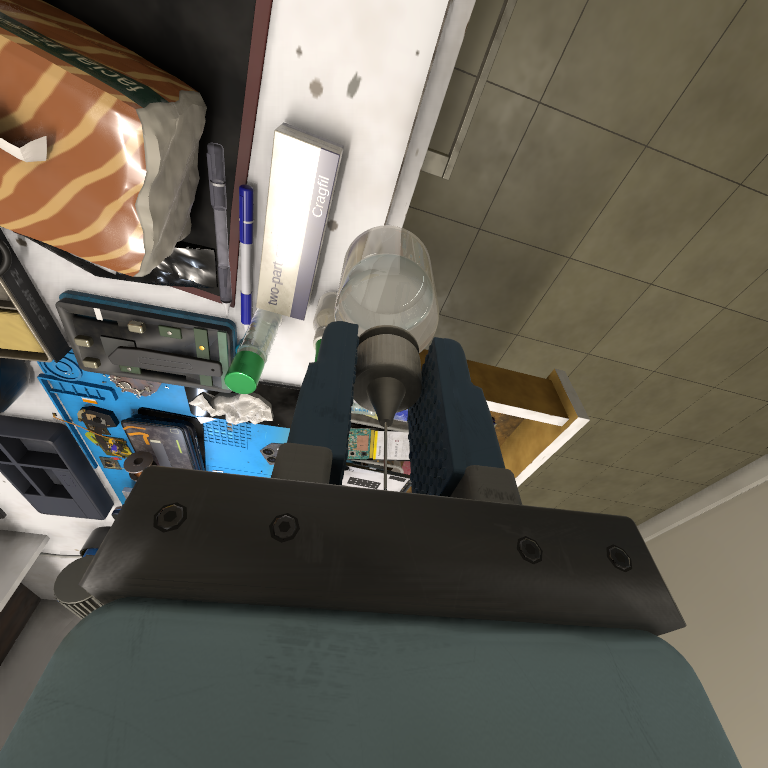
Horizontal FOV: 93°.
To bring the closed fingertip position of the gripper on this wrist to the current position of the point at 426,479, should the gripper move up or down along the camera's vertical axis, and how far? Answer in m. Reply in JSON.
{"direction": "down", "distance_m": 0.032}

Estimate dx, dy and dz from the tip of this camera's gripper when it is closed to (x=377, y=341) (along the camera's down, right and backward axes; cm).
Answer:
(-1.0, -0.3, 0.8)

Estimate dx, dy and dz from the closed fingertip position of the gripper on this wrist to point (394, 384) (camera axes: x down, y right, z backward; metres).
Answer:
(0.005, 0.003, 0.014)

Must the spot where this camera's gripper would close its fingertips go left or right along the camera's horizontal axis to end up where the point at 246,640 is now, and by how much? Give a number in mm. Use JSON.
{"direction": "left", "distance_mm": 19}

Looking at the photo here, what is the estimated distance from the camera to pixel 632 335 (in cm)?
128.7

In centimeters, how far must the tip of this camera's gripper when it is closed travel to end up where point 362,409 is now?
37.4

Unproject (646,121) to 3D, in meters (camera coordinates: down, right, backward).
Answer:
(-0.621, 0.621, -0.854)

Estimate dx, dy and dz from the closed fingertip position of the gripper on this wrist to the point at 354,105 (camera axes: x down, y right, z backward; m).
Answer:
(-0.176, -0.020, -0.103)

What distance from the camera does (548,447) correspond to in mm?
528

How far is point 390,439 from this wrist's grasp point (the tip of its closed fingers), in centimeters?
45.1

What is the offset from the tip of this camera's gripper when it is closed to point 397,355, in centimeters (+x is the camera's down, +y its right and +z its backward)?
(-0.5, 0.4, 1.3)

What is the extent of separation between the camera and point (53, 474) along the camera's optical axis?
541mm

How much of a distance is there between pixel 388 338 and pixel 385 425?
0.101 feet

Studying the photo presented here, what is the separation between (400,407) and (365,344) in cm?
2.5

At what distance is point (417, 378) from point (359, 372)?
0.063 ft

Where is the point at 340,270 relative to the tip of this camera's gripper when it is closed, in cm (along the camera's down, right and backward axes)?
(-9.4, -3.9, -18.4)

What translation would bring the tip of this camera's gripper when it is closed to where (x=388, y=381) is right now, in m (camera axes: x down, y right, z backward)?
(0.004, 0.001, 0.014)

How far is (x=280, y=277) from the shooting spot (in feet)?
0.96

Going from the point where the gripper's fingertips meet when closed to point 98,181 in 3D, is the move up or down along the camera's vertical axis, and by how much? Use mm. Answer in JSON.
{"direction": "up", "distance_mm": 104}

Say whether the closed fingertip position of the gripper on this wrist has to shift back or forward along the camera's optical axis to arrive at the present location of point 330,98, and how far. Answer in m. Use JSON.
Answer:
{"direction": "forward", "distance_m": 0.101}
